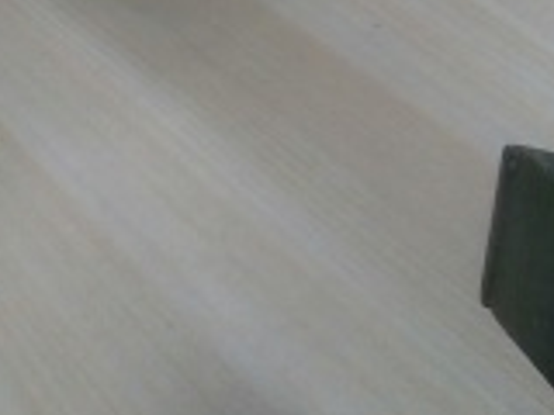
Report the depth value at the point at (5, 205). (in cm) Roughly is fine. About 17 cm.
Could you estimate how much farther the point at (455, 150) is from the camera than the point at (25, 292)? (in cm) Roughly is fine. About 3 cm.
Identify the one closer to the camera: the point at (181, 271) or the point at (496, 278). The point at (496, 278).
